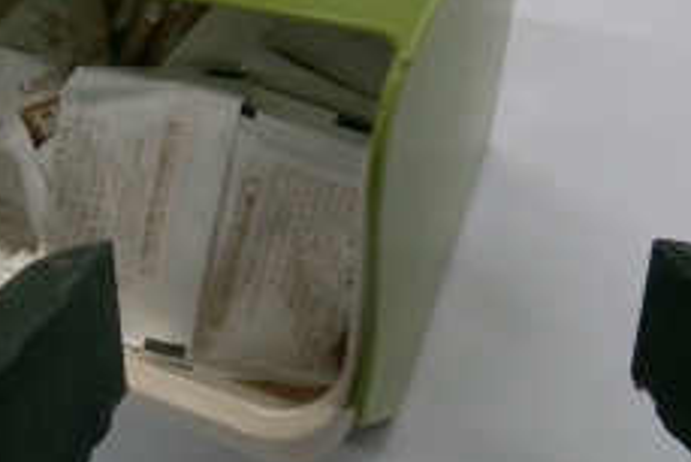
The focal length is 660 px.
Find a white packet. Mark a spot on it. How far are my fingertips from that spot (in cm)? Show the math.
Where the fingertips would meet: at (376, 285), depth ≈ 11.2 cm
White packet: at (140, 143), depth ≈ 15.0 cm
Forward = object depth − fingertip depth = 15.0 − 11.2 = 3.8 cm
Right of the fingertips ≈ -5.1 cm
Down from the fingertips ≈ -3.0 cm
Straight-line distance = √(forward² + right² + down²) = √(3.8² + (-5.1)² + (-3.0)²) = 7.0 cm
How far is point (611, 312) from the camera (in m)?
0.204
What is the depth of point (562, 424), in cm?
18.3
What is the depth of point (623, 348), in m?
0.196
